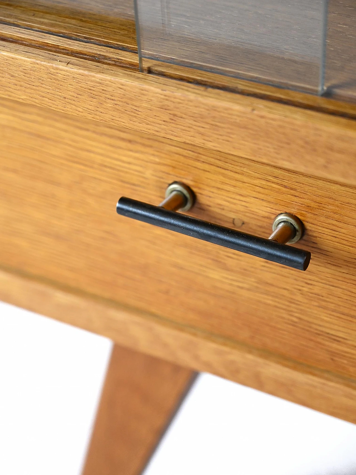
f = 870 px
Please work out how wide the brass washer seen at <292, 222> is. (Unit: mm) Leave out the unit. 18
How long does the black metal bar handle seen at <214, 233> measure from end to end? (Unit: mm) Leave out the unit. 107
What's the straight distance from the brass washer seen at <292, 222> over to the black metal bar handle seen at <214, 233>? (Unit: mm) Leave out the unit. 46
